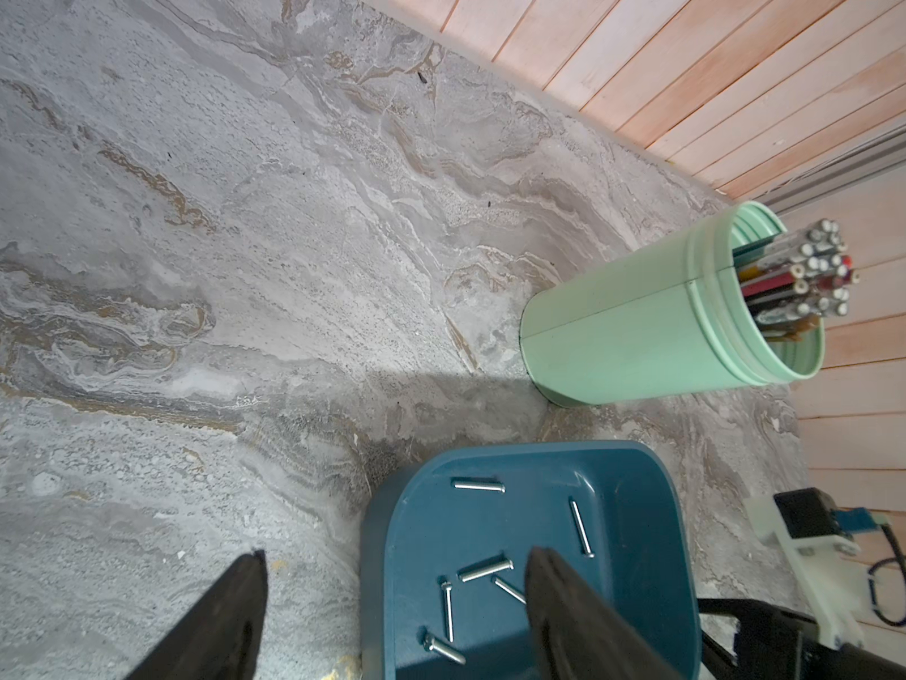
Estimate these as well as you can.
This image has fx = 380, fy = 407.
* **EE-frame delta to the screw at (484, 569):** Right 6.2 centimeters, then down 16.3 centimeters, then forward 11.0 centimeters
